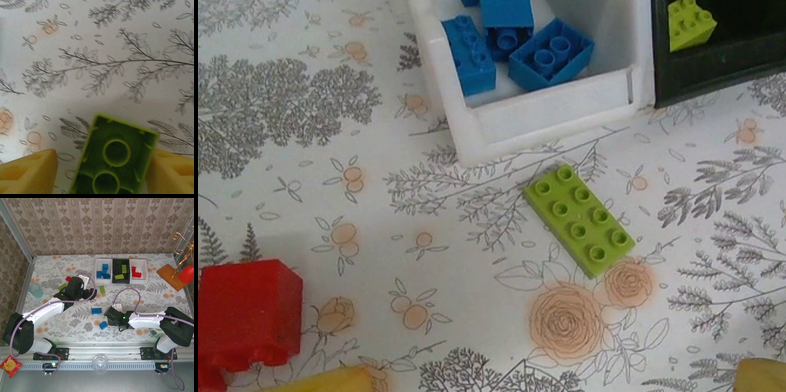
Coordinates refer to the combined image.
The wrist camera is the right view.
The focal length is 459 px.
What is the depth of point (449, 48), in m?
0.22
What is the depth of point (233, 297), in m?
0.20
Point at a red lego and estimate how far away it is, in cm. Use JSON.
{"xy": [245, 314], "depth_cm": 19.4}
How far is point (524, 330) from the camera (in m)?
0.24
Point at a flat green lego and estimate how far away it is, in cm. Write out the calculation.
Location: (578, 218)
Endpoints: (543, 177), (614, 262)
Size in the image = √((614 − 543)² + (262 − 177)²) = 111 px
Actual size ≈ 6.4 cm
Distance = focal length × actual size / size in the image = 459 × 6.4 / 111 = 26.5 cm
